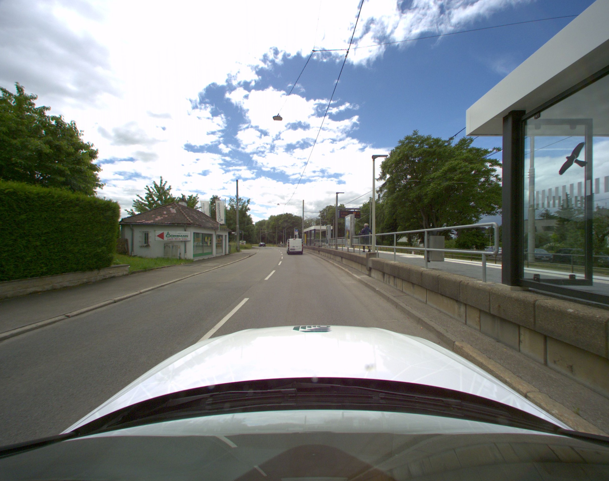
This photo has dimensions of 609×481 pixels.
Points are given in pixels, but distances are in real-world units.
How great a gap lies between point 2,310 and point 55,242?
2364mm

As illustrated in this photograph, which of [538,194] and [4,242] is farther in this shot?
[4,242]

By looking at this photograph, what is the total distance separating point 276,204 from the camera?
43151mm

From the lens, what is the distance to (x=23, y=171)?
10.0 meters

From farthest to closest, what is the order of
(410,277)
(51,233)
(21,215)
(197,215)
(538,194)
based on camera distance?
(197,215), (51,233), (21,215), (410,277), (538,194)

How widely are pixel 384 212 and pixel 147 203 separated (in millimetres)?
37425

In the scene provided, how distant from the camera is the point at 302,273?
36.3ft

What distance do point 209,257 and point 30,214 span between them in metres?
13.7

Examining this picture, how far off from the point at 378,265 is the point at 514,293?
5.01 m

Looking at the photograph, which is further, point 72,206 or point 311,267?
point 311,267

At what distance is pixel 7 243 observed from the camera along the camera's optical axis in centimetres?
570

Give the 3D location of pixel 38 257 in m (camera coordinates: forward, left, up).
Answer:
(6.40, 7.58, -0.52)

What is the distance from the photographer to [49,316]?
490 cm

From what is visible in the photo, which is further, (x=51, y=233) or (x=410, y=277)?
(x=51, y=233)

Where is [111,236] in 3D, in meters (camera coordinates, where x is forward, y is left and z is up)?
(8.63, 7.46, 0.12)

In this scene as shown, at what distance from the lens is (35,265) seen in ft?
20.8

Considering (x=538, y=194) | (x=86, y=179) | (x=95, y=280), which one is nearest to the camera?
(x=538, y=194)

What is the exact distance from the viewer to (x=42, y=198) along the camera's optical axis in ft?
20.9

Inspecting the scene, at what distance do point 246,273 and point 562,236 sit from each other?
7171cm

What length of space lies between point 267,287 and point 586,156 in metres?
7.31

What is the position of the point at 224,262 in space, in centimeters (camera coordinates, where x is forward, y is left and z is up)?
(1670, 615, -172)

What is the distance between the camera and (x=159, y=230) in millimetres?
15938

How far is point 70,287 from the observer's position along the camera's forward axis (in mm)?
7376
